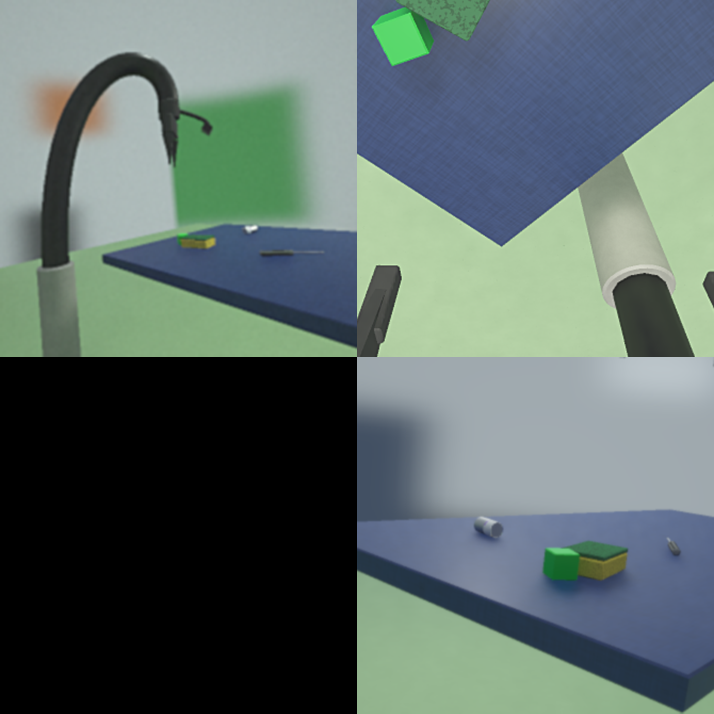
Work out how far the point at (564,177) is from the camera's viewpoint.
0.44m.
What is the distance between the point at (671,116) and the block at (403,35), measured point to point?
1.18m.
Distance of the block at (403,35) from the lens?
0.31m.
Between the point at (671,116) and the point at (496,246), which is further from where the shot was taken?
The point at (496,246).
Which is further off, the point at (479,352) or the point at (478,291)?
The point at (479,352).
Estimate how far from the lens the point at (638,82) is.
0.38m.
Checking: how far is the point at (553,225) from my camera right now?
1.61m.
Find the distance between the point at (553,225) and the point at (496,246).
0.25m.
